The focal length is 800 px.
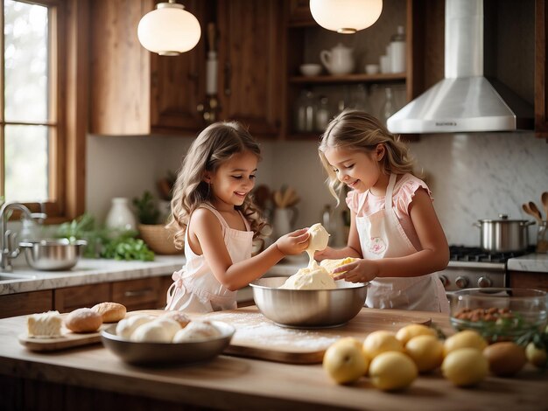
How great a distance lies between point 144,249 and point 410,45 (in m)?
1.79

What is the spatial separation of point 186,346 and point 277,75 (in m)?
3.24

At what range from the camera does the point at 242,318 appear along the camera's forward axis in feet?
7.48

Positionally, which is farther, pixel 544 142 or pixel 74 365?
pixel 544 142

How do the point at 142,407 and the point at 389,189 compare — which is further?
the point at 389,189

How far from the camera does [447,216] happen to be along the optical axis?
456 centimetres

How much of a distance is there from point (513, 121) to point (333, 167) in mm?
1454

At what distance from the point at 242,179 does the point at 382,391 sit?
48.8 inches

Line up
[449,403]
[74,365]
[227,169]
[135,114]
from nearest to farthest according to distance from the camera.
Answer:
[449,403]
[74,365]
[227,169]
[135,114]

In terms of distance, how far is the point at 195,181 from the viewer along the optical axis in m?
2.67

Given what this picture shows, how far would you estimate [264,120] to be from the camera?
4688 mm

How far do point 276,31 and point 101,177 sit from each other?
1.33 meters

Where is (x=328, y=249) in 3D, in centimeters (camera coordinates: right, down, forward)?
(19, 15, 271)

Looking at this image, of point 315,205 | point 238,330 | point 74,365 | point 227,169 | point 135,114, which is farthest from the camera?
point 315,205

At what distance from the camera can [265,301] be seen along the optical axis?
82.9 inches

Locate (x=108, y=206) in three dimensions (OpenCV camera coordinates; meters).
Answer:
(-0.93, 0.01, 4.46)

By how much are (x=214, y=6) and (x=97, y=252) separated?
4.98 ft

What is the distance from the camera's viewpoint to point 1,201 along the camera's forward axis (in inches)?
145

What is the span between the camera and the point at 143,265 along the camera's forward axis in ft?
12.5

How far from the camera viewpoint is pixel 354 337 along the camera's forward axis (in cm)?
200

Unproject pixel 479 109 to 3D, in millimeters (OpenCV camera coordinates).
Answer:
(1014, -473, 3939)

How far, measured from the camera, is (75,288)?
3434 millimetres
